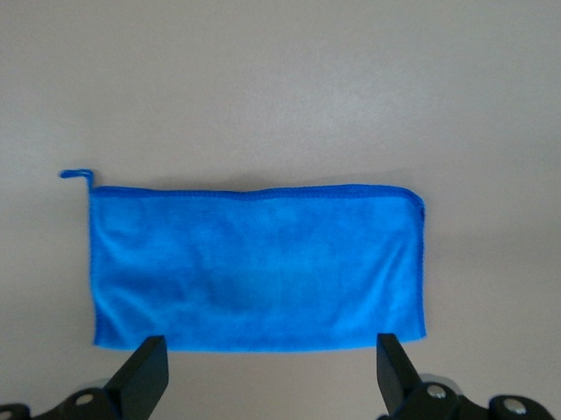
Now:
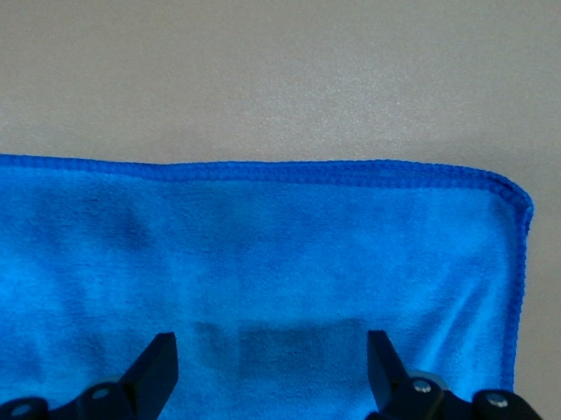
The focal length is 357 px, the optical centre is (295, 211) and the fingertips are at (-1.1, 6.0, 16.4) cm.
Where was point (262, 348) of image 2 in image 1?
[293, 282]
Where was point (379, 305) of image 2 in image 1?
[352, 257]
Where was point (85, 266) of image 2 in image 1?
[202, 244]
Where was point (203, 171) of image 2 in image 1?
[262, 194]
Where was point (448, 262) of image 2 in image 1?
[386, 234]
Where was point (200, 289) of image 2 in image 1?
[262, 252]
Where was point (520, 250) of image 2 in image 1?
[421, 226]
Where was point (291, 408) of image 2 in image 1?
[309, 313]
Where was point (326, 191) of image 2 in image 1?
[322, 201]
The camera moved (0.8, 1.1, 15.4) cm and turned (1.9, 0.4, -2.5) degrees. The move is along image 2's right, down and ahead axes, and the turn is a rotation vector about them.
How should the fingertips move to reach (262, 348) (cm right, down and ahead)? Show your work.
In image 1: (293, 282)
Lens distortion: small
With the camera's turn undone = (293, 282) rotated by (-1.9, -0.4, 2.5) degrees = (287, 294)
Parallax in y = 294 - 348 = -54 px
Pixels from centre = 294 - 211 = 83 px
Depth = (focal length * move down - pixels from centre * move ahead) / parallax = (357 * 1.1 - 83 * 15.4) / (-54) = (392.7 - 1278.2) / (-54) = -885.5 / (-54) = 16.4 cm
Right of the camera = (x - centre x) * depth / focal length = (262 - 295) * 16.4 / 357 = -1.5 cm
Down from the camera = (y - centre y) * depth / focal length = (348 - 211) * 16.4 / 357 = 6.3 cm
Offset = (right, down, depth) - fingertips = (-1.5, 6.3, 16.4) - (-1.1, 6.0, 16.4) = (-0.4, 0.3, 0.0) cm
Would closing now pinch that exact spot? yes
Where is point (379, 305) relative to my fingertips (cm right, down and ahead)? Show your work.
In image 1: (352, 257)
Lens distortion: small
With the camera's turn undone = (352, 257) rotated by (-1.9, -0.4, 2.5) degrees = (347, 271)
Parallax in y = 271 - 305 = -34 px
Pixels from centre = 271 - 211 = 60 px
Depth = (focal length * move down - pixels from centre * move ahead) / parallax = (357 * 1.1 - 60 * 15.4) / (-34) = (392.7 - 924) / (-34) = -531.3 / (-34) = 15.6 cm
Right of the camera = (x - centre x) * depth / focal length = (379 - 295) * 15.6 / 357 = 3.7 cm
Down from the camera = (y - centre y) * depth / focal length = (305 - 211) * 15.6 / 357 = 4.1 cm
Offset = (right, down, depth) - fingertips = (3.7, 4.1, 15.6) - (-1.1, 6.0, 16.4) = (4.8, -1.9, -0.8) cm
Would closing now pinch that exact spot? no
